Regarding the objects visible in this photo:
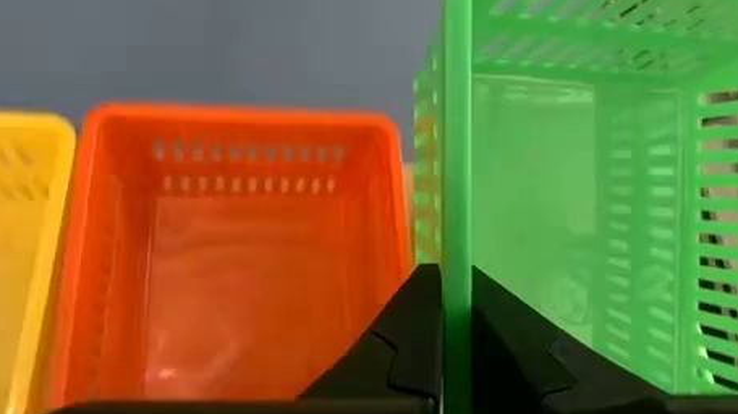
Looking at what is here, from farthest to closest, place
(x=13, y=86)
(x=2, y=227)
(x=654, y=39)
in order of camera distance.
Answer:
(x=13, y=86)
(x=2, y=227)
(x=654, y=39)

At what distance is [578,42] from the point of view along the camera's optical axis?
145 mm

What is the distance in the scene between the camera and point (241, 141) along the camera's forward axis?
221 mm

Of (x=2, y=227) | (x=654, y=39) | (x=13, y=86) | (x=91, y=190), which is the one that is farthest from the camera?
(x=13, y=86)

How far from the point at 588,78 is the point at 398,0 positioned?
0.775 feet

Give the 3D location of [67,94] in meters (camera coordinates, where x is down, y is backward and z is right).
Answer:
(-0.062, -0.300, -0.164)

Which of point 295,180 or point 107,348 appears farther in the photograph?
point 295,180

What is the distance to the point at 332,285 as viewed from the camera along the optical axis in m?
0.26

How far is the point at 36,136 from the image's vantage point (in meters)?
0.20

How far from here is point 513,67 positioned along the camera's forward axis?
159mm

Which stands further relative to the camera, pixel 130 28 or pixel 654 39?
pixel 130 28

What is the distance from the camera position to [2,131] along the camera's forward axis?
7.99 inches

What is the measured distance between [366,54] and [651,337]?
9.86 inches

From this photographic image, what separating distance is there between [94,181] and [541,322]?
166 millimetres

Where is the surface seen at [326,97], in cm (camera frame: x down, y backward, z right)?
(-6.8, -33.1, -2.6)

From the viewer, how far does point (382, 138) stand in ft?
0.72

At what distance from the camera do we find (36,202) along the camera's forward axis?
0.25 meters

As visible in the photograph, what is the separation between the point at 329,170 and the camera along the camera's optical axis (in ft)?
0.80

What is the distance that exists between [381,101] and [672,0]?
0.23 metres

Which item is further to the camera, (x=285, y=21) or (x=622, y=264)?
(x=285, y=21)

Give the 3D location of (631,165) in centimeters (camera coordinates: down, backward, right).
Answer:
(-1.4, -16.8, 8.7)

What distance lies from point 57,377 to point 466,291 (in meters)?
0.14
